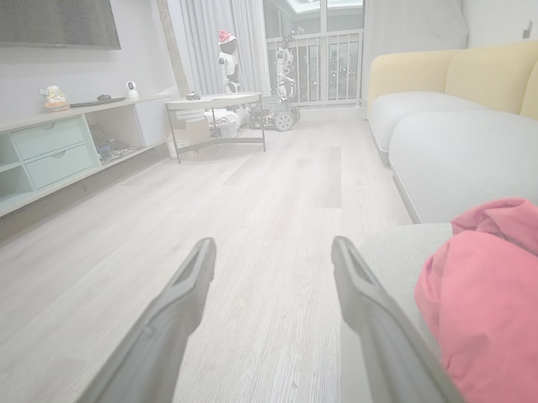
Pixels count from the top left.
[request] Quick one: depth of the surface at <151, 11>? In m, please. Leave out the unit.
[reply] 2.79
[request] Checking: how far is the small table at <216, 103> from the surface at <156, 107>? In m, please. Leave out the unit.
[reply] 0.49
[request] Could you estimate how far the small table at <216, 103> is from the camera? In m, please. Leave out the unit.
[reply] 2.25
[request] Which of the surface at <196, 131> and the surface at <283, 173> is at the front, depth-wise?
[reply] surface at <283, 173>
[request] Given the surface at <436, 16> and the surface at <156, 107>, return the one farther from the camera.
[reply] surface at <436, 16>
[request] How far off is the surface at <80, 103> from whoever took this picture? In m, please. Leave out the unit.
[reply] 2.05
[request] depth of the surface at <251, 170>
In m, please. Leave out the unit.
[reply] 2.02
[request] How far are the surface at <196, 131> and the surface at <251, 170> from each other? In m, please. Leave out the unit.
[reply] 0.76
